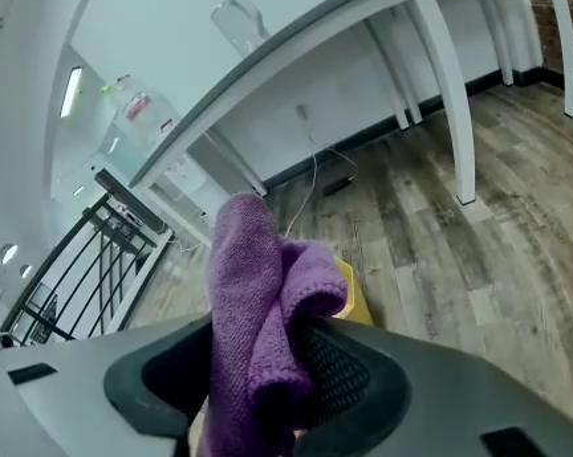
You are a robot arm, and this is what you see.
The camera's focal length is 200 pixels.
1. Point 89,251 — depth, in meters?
The depth is 2.323 m.
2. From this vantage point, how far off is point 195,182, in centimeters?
Roughly 120.3 cm.
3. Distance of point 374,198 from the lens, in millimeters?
Looks like 911 mm.
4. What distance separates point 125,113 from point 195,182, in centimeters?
Straight line: 64.0 cm.
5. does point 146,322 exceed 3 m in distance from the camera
No.
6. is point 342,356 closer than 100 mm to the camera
Yes.
